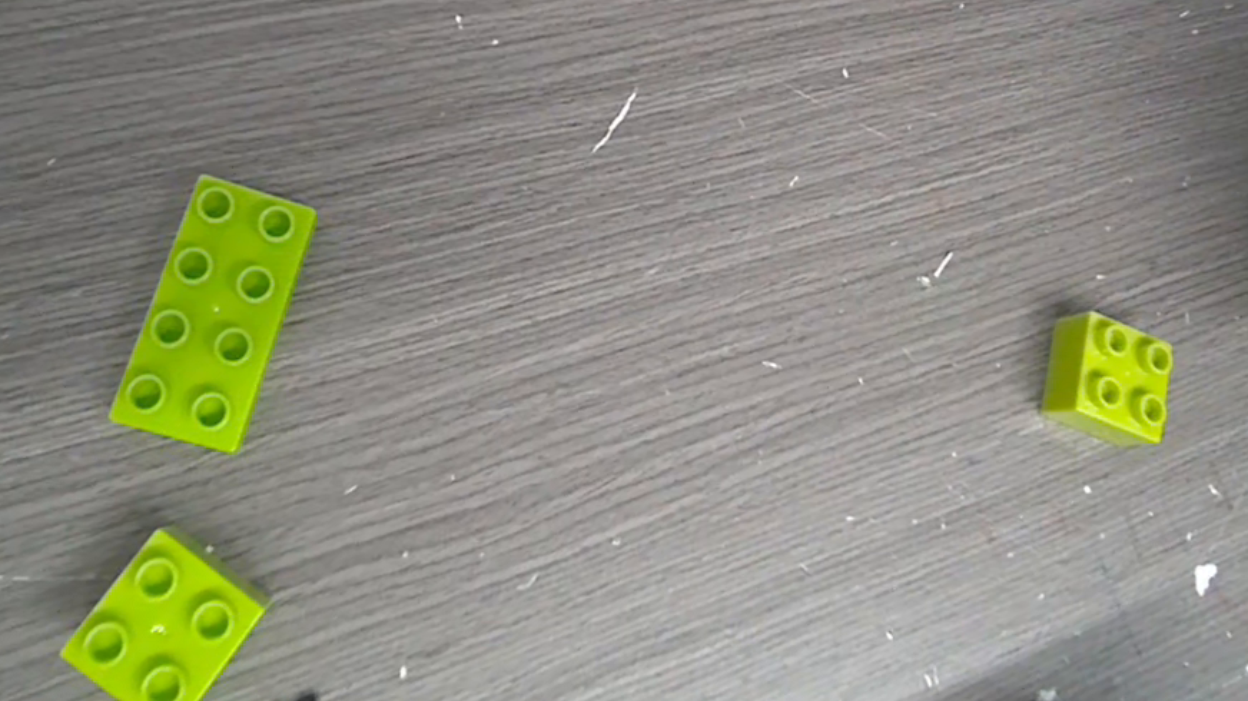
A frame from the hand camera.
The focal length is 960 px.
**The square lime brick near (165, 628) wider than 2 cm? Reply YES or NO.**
YES

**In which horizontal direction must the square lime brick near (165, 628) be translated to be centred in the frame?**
right

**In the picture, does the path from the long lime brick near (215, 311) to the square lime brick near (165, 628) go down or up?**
down

